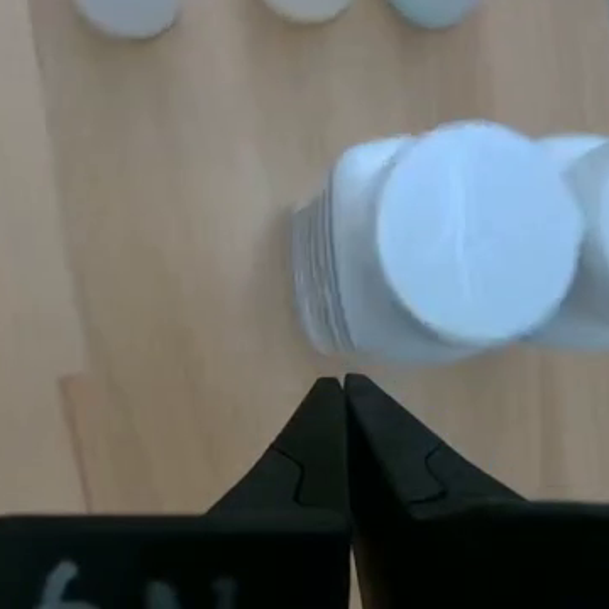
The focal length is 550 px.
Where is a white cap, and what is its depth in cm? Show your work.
Position in the image: (481, 227)
Edges: (416, 143), (538, 326)
Size in pixels = √((538 - 416)² + (326 - 143)²) = 220 px
True size ≈ 4.1 cm
Distance from the camera = focal length · true size / size in pixels = 550 · 4.1 / 220 = 10.2 cm
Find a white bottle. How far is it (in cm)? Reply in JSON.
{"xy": [435, 239], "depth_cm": 9.7}
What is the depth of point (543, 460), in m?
0.197
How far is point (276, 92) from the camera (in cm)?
17.4
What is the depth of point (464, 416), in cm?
19.1
